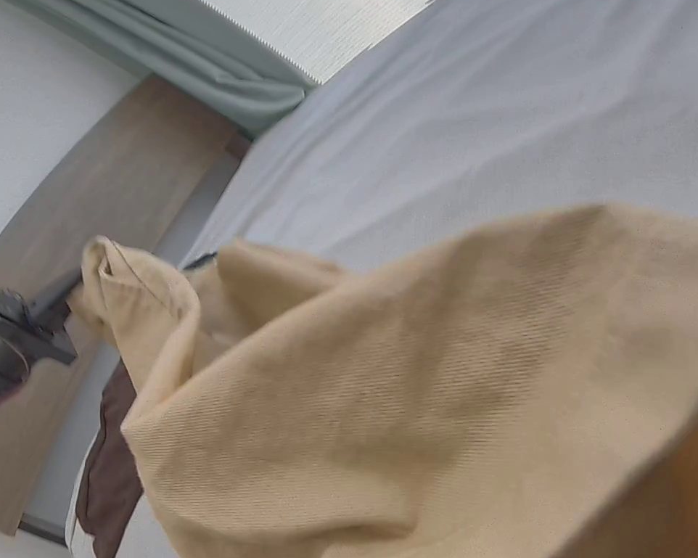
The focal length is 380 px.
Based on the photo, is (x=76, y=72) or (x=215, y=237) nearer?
(x=215, y=237)

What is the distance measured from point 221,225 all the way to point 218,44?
0.712 metres

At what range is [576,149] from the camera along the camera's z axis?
0.698ft

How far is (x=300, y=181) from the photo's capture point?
1.975 ft

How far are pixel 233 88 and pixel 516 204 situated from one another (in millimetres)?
1249

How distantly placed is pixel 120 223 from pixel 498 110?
1053mm

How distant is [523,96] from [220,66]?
119.2 centimetres

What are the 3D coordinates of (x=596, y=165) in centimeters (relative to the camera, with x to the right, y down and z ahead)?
(13.7, -7.0, 19.5)

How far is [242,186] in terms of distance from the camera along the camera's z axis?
3.252ft

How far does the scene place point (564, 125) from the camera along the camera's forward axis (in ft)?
0.769

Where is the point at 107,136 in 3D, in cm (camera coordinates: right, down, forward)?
(-74.3, -49.5, 106.7)

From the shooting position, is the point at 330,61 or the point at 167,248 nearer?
the point at 167,248

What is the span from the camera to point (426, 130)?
0.383 meters

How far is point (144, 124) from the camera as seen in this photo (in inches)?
45.85

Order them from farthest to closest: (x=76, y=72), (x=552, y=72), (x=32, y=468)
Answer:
(x=76, y=72)
(x=32, y=468)
(x=552, y=72)

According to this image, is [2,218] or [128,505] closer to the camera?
[128,505]

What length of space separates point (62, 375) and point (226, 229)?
0.555m

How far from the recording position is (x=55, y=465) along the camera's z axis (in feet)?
2.228

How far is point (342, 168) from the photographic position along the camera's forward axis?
49.3cm

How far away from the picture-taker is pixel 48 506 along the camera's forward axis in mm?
629

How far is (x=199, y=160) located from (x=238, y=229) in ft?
2.371

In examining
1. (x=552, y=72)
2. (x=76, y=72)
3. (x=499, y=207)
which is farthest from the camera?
(x=76, y=72)

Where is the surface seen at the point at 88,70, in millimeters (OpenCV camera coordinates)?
(-881, -800, 1130)
